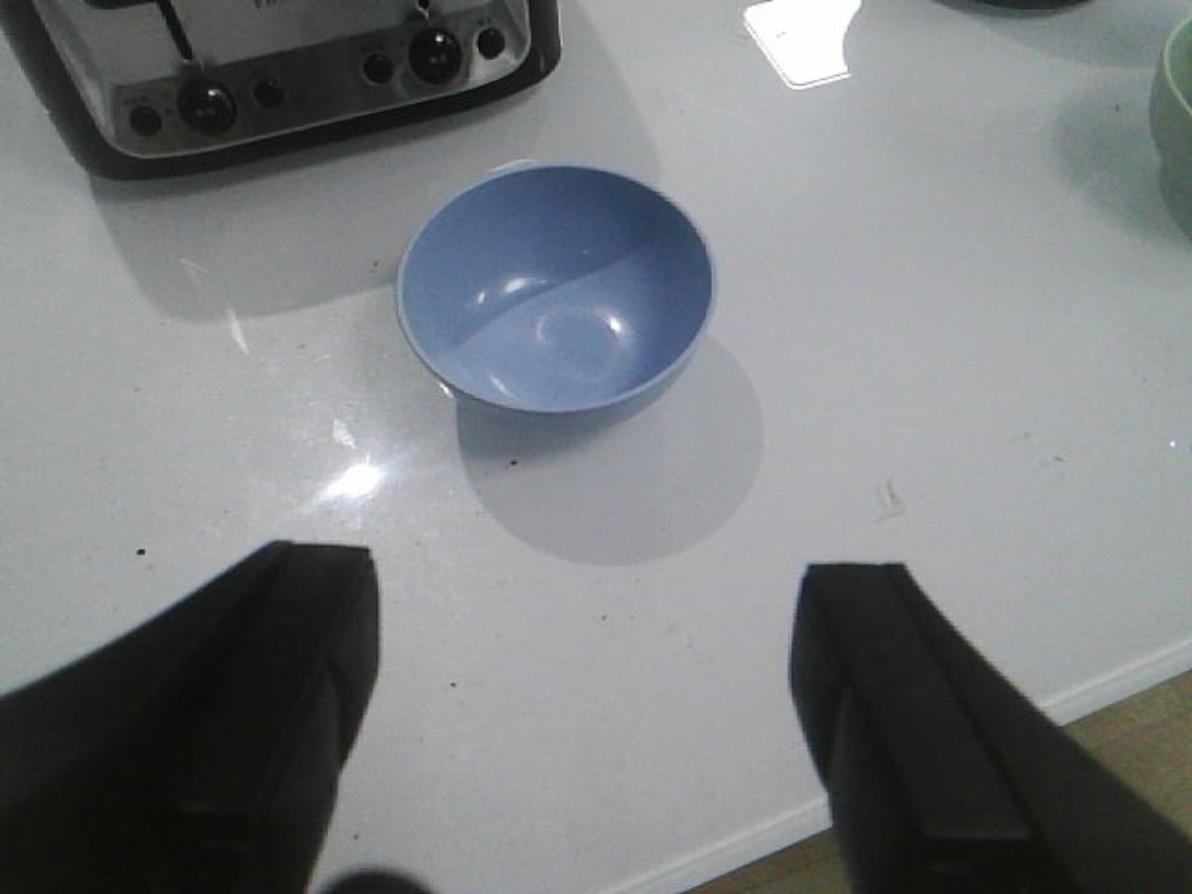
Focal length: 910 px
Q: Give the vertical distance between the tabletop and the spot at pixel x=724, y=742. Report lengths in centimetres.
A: approximately 0.0 cm
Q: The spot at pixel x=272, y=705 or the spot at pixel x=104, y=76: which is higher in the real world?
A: the spot at pixel x=272, y=705
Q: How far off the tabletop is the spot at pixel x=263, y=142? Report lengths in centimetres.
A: approximately 2.4 cm
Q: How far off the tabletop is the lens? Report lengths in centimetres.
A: approximately 34.9 cm
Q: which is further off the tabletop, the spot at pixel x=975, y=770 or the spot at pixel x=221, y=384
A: the spot at pixel x=975, y=770
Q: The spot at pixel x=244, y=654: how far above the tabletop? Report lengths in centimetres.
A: approximately 26.1 cm
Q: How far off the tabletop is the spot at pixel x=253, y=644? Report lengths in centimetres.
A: approximately 26.1 cm
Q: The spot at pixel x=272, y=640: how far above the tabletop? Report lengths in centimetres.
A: approximately 26.0 cm
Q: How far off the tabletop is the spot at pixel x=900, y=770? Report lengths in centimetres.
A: approximately 26.8 cm
